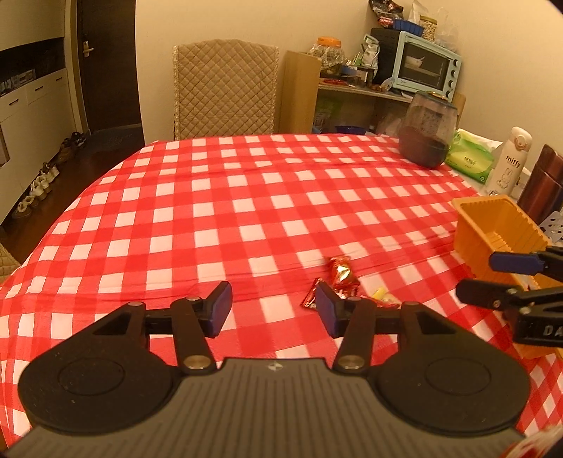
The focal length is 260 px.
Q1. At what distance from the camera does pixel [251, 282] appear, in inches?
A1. I'd say 10.1 inches.

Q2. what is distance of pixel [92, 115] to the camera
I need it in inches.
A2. 89.4 inches.

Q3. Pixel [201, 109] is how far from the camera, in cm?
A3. About 96.9 centimetres.

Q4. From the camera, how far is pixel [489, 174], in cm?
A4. I'd say 52.9 centimetres.

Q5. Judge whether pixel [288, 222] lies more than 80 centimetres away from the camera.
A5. no

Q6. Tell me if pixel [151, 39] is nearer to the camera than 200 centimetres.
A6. yes

